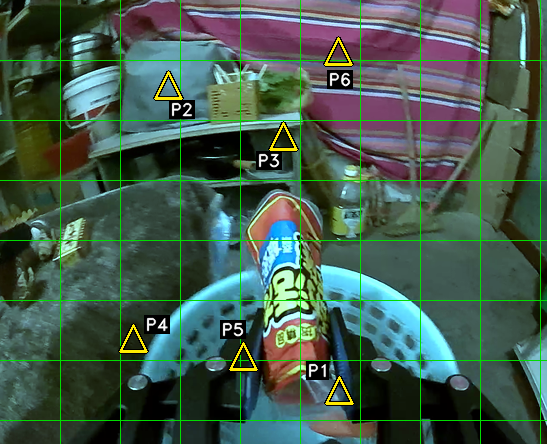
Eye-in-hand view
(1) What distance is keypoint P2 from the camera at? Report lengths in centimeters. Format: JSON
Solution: {"result_cm": 76.3}
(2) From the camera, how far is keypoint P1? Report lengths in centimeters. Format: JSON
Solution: {"result_cm": 6.9}
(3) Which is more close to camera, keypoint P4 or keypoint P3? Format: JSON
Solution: {"result": "keypoint P4"}
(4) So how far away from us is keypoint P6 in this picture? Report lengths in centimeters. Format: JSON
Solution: {"result_cm": 94.6}
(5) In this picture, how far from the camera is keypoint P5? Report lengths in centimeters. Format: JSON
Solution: {"result_cm": 8.0}
